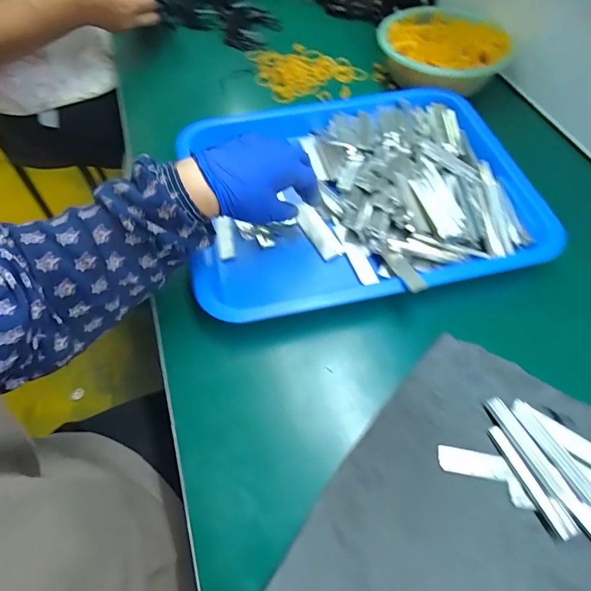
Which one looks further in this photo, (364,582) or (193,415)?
(193,415)

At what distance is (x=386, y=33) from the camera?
1.907ft

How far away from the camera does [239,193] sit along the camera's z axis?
32.1 centimetres

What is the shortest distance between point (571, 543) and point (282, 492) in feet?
0.723

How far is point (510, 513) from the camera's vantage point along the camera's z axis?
301 mm

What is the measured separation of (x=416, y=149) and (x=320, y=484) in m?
0.387

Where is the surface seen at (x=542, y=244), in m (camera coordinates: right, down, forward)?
(0.256, -0.053, 0.406)

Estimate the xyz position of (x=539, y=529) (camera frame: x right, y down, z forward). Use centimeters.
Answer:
(18.6, 17.8, 29.8)

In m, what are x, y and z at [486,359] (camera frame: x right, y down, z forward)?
(0.178, 0.060, 0.365)

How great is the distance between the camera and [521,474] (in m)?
0.313

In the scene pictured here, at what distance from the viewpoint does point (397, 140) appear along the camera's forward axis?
475mm

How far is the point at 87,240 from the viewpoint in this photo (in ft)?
0.993

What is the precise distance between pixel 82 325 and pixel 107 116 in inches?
23.02

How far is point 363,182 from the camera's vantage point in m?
0.447

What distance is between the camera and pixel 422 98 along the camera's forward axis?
1.744 feet

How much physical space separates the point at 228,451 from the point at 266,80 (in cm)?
55.3

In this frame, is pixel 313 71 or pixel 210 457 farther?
pixel 313 71

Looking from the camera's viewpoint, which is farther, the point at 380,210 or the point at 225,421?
the point at 380,210

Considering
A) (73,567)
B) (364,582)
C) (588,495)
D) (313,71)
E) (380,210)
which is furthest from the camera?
(313,71)

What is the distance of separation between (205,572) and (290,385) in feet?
0.495

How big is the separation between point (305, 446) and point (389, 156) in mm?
341

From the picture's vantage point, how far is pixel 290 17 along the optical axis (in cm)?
74.1

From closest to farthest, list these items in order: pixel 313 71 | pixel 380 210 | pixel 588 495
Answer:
1. pixel 588 495
2. pixel 380 210
3. pixel 313 71
